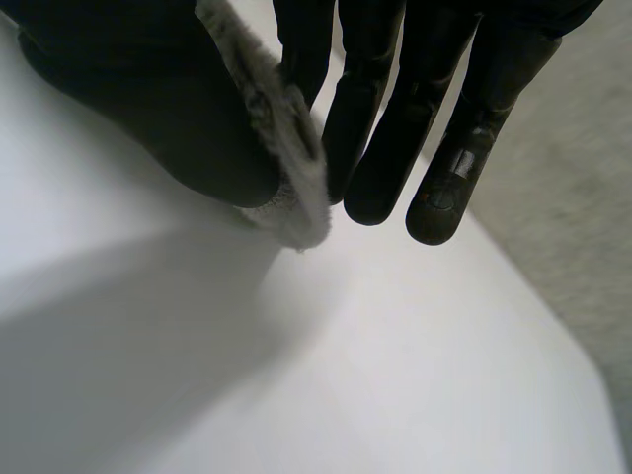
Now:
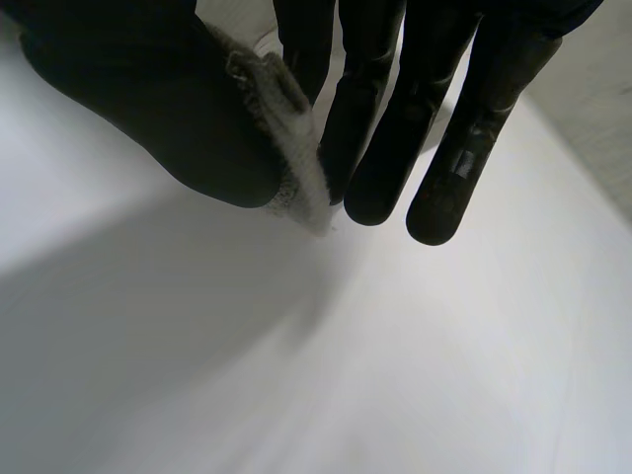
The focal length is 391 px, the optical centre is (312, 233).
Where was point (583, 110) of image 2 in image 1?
[525, 229]
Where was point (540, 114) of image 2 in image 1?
[487, 230]
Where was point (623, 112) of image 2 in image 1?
[561, 233]
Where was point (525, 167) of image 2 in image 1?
[481, 287]
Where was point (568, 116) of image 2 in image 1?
[512, 233]
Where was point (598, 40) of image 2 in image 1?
[533, 170]
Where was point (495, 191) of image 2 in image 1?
[456, 319]
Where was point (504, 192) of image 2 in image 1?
[464, 319]
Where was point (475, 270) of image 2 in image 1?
[445, 422]
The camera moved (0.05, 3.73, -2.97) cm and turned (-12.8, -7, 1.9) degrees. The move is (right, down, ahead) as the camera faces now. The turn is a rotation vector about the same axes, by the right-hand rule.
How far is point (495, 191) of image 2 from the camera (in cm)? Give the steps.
Match in image 1: (456, 319)
Lens distortion: small
With the camera's turn undone = (456, 319) rotated by (12.8, 7, -1.9) degrees = (511, 227)
Parallax in y = 227 - 191 = 36 px
Pixels from centre = 227 - 233 = -6 px
Depth = (focal length * move down - pixels from centre * move ahead) / parallax = (391 * 3.73 - (-6) * (-2.97)) / 36 = (1458.43 - 17.82) / 36 = 1440.61 / 36 = 40.0 cm
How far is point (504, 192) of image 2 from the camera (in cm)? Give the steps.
Match in image 1: (464, 319)
Lens distortion: small
With the camera's turn undone = (464, 319) rotated by (12.8, 7, -1.9) degrees = (519, 227)
Parallax in y = 227 - 192 = 35 px
Pixels from centre = 227 - 233 = -6 px
Depth = (focal length * move down - pixels from centre * move ahead) / parallax = (391 * 3.73 - (-6) * (-2.97)) / 35 = (1458.43 - 17.82) / 35 = 1440.61 / 35 = 41.2 cm
